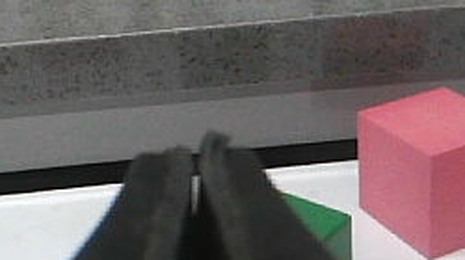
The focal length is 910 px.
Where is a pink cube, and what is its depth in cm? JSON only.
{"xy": [441, 156], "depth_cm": 44.7}
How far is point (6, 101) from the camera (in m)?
0.54
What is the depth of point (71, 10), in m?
0.58
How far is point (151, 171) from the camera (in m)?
0.11
